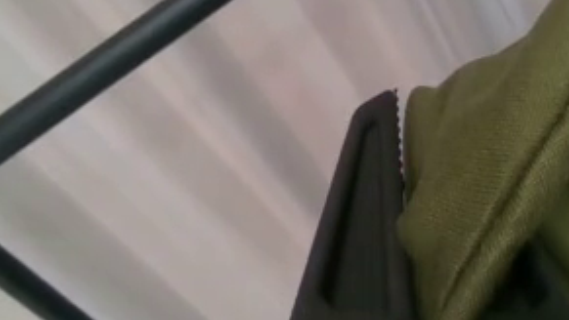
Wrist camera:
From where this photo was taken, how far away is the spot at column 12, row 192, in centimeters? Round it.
110 centimeters or so.
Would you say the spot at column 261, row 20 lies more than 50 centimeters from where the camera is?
yes
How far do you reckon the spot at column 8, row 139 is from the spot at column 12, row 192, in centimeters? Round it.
roughly 77 centimeters
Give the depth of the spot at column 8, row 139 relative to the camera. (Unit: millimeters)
The spot at column 8, row 139 sits about 385 millimeters away.
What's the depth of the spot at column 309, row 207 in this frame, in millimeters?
Around 1334 millimeters.
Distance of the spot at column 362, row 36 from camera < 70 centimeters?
no
